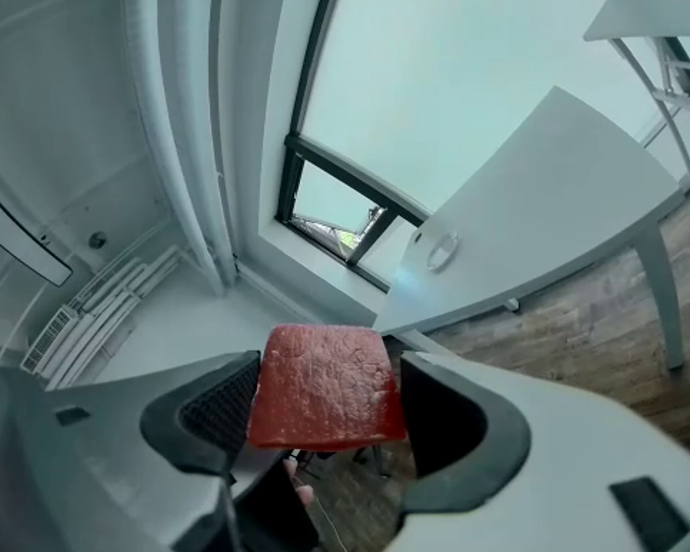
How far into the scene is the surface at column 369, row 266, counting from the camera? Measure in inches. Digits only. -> 85.3
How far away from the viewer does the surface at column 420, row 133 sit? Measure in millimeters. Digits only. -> 1002
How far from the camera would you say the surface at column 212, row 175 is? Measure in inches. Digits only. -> 44.0
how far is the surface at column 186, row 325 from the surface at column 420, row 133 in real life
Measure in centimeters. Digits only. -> 310.3
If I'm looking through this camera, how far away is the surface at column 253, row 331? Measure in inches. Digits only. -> 102.8
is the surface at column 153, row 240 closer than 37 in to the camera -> no
